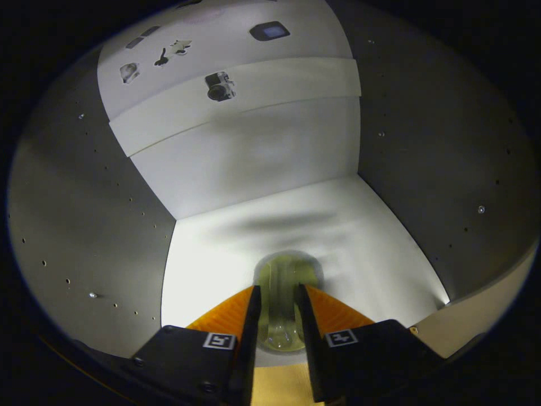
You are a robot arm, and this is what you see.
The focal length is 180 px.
Q: distance camera the surface at x=344, y=166
In inches, please. No need to be exact. Tell me briefly.
A: It's 11 in away.
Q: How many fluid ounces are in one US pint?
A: 16 fluid ounces
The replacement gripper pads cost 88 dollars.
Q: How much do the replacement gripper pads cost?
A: The replacement gripper pads cost 88 dollars.
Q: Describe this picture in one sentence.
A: A wide-angle view shows a two-fingered gripper around a rounded, greenish, see-through object inside a box-like space with white and grey panels and a few pictures on the back.
Q: I want the one farther from the camera, the surface at x=407, y=266 or the surface at x=278, y=223. Tell me briefly.
A: The surface at x=278, y=223, it's more distant.
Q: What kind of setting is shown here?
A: A box-like enclosure with a white floor
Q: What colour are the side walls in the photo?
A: The side walls are dark grey.
